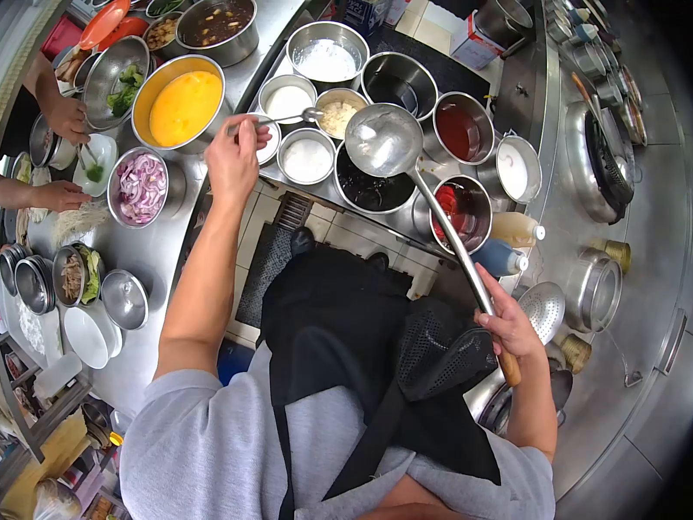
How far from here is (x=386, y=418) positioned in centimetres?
19.1

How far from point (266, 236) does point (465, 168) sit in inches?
40.54

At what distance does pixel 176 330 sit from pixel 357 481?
276 mm

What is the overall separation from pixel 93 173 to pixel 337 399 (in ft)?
2.37

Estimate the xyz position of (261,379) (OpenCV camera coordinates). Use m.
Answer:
(-0.078, 0.114, 0.224)

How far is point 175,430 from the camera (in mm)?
143

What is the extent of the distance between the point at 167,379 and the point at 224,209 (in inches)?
8.41

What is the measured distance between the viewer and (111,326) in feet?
1.57

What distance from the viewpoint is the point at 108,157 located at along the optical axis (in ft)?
1.35

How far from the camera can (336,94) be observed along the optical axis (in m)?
0.56

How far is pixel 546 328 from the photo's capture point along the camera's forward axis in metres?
0.75

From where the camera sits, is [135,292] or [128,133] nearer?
[128,133]

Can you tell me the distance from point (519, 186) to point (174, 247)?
0.89 m

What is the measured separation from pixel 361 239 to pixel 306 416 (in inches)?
48.89

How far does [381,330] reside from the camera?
0.34 m

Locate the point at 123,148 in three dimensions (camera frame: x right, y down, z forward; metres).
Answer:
(-0.502, -0.264, 0.407)

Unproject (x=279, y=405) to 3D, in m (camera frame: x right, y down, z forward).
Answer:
(-0.055, 0.125, 0.198)

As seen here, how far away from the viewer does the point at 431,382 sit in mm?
219

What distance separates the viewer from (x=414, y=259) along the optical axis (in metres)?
1.45
